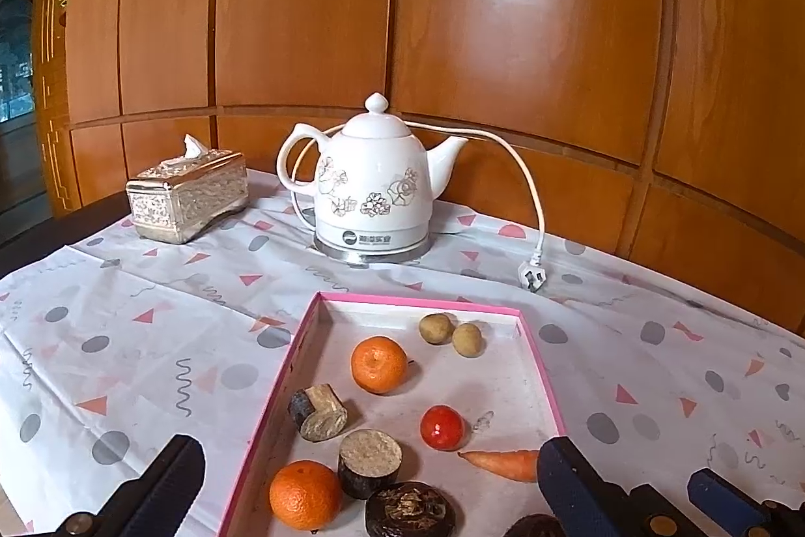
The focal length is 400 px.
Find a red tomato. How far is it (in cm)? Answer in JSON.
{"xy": [439, 425], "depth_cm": 24.0}
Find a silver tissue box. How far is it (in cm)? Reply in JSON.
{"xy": [179, 195], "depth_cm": 48.4}
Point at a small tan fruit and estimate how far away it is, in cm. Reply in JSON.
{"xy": [436, 328], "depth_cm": 33.1}
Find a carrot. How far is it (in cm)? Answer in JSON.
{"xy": [505, 463], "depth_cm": 22.3}
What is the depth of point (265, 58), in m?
0.57
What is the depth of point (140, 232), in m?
0.54
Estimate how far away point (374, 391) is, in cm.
28.2
